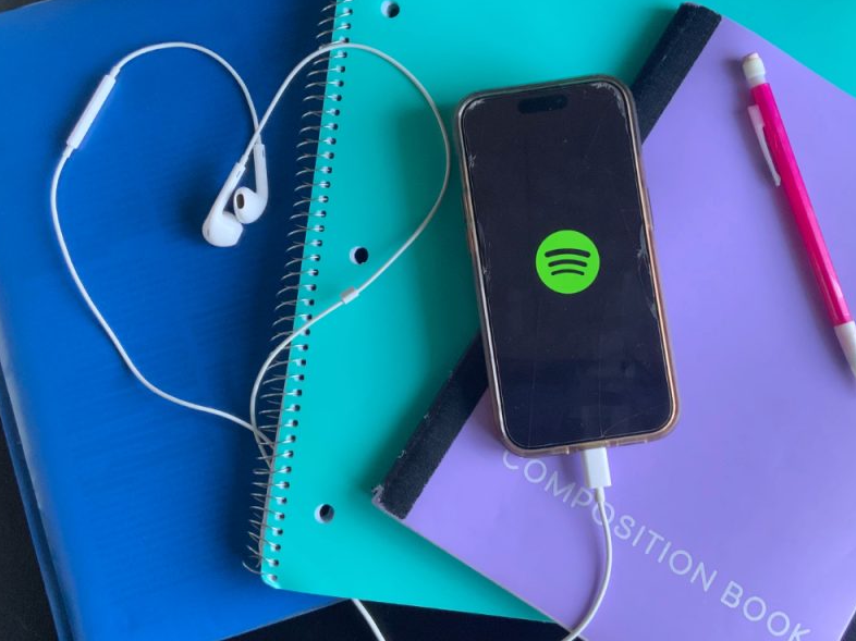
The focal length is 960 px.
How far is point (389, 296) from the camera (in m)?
0.393
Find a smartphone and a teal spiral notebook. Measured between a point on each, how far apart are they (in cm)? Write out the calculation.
Smartphone: pixel (564, 267), depth: about 37.3 cm
Teal spiral notebook: pixel (402, 180), depth: about 39.8 cm
Gap in the image plane: about 7.4 cm
Depth gap = 39.8 - 37.3 = 2.5 cm
Distance = sqrt(gap in the image plane^2 + depth gap^2) = sqrt(7.4^2 + 2.5^2) = 7.8 cm
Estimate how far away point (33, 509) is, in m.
0.420
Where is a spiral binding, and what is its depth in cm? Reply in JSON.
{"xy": [303, 260], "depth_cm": 40.0}
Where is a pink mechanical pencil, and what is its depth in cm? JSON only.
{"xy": [804, 216], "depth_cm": 38.3}
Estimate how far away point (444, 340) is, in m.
0.391
